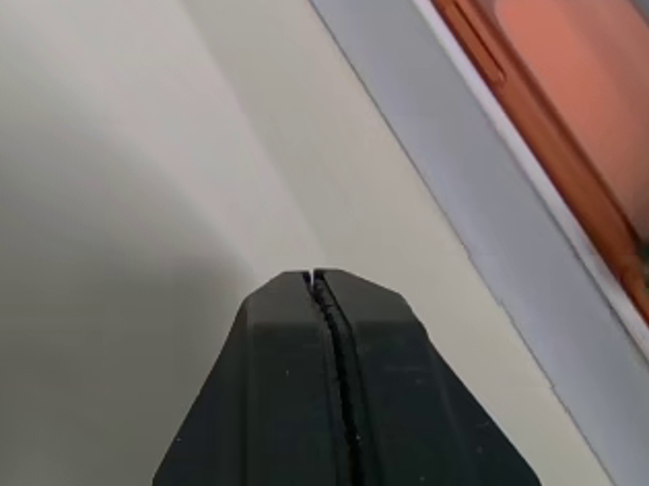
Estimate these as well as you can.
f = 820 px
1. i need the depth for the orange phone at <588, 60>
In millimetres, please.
~157 mm.
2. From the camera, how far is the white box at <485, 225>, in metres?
~0.150 m.
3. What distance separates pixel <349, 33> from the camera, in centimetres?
~16.0 cm.
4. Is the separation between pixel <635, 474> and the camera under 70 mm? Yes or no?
No.
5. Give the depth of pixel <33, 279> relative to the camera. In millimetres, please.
~107 mm.
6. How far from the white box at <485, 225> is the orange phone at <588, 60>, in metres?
~0.038 m.
